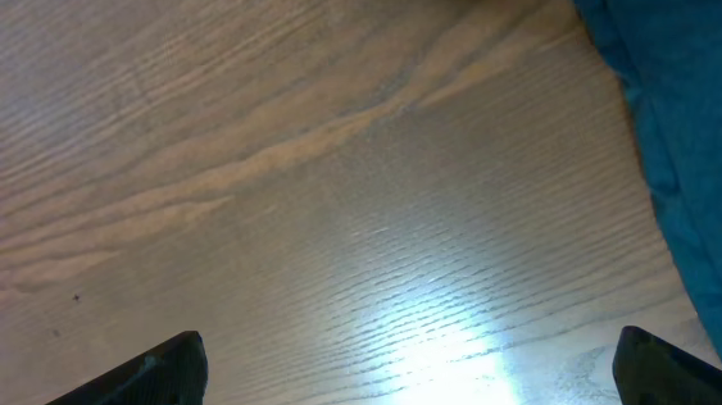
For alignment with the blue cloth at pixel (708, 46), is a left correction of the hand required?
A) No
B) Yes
A)
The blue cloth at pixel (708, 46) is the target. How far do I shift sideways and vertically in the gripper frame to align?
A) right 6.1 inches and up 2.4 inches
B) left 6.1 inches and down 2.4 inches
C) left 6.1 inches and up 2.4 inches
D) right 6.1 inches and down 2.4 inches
A)
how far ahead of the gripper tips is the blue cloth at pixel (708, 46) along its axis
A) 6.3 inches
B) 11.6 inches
A)
